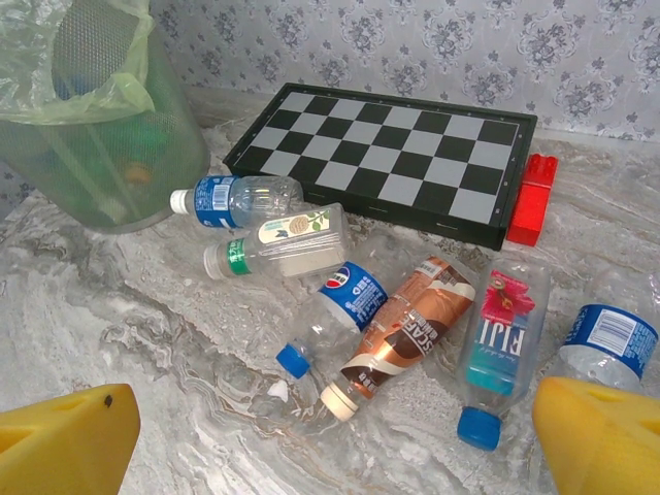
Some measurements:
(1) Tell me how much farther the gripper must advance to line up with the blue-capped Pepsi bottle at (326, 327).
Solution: 23 centimeters
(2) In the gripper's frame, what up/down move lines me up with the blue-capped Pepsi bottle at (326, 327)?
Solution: down by 15 centimeters
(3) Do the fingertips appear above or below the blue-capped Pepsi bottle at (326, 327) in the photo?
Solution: below
